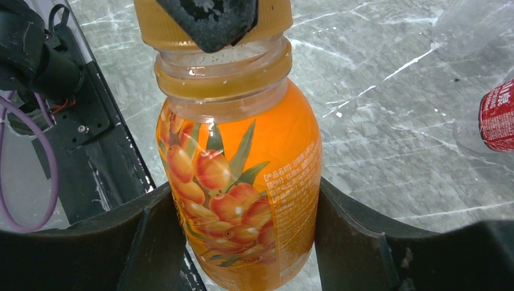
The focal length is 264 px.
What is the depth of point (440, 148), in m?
0.32
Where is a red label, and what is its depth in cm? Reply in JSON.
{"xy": [498, 118], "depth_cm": 25.9}
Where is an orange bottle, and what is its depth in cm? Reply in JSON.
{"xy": [242, 200], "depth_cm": 7.7}
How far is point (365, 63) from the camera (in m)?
0.36
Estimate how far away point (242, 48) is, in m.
0.06
